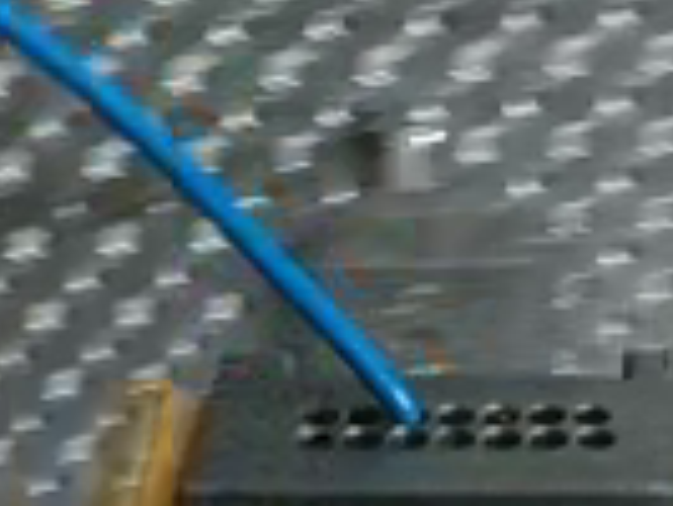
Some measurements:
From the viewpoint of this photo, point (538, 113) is 32.2 centimeters away.
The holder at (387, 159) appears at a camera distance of 32.8 centimeters.
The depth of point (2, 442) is 37.5 centimeters.
